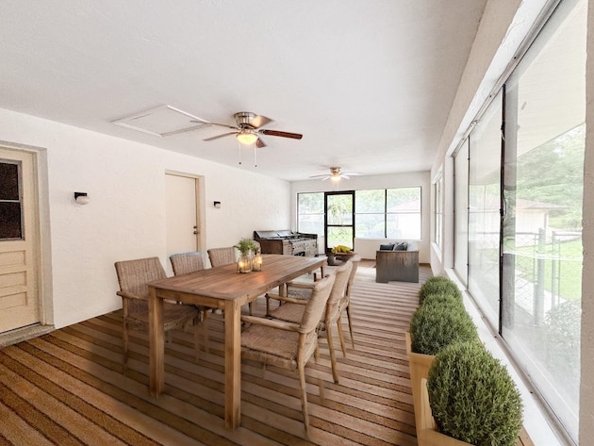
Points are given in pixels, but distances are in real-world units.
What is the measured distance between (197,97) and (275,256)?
6.81 ft

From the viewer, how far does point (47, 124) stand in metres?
3.00

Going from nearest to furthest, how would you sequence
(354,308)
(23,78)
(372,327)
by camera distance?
1. (23,78)
2. (372,327)
3. (354,308)

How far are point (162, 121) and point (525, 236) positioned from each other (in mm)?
3415

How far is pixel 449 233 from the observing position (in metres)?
3.45

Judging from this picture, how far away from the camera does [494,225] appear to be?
1852mm

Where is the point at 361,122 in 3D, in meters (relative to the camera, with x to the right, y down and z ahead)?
(0.76, -1.19, 3.17)

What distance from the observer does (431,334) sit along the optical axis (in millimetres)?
1560

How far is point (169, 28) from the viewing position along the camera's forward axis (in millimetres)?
1562

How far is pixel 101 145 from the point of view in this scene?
3502 millimetres

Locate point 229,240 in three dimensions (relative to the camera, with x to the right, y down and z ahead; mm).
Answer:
(-1472, 388, 5834)

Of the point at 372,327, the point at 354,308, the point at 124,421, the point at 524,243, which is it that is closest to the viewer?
the point at 524,243

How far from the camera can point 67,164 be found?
318 cm

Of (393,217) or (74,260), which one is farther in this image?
(393,217)

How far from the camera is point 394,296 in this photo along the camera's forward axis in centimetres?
424

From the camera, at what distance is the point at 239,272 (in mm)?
2491

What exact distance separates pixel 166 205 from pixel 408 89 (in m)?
3.97

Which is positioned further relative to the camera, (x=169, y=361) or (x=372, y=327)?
(x=372, y=327)

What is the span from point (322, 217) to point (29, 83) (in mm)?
6846

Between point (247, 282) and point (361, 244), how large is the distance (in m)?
6.02

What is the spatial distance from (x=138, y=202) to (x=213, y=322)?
213 centimetres

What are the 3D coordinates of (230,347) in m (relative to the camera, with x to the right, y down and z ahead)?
(-0.41, 0.76, 1.65)

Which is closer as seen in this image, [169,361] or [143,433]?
[143,433]
